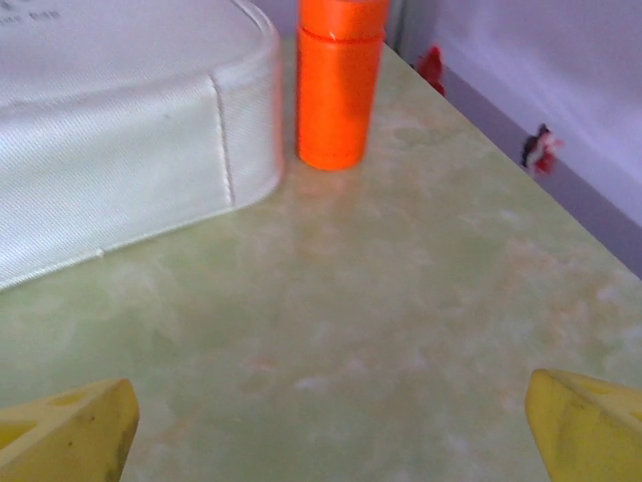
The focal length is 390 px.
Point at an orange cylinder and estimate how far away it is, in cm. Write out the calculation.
Pixel: (338, 80)
Edges: (296, 83), (377, 85)
Span in pixels = √((377 − 296)² + (85 − 83)²) = 81 px
Real span ≈ 5.0 cm
Depth = focal length × real span ÷ span in pixels = 390 × 5.0 ÷ 81 = 24.1 cm
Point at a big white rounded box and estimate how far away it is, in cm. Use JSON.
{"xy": [110, 131], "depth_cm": 17.2}
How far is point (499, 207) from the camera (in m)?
0.267
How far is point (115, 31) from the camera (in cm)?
19.5
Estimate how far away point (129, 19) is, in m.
0.205
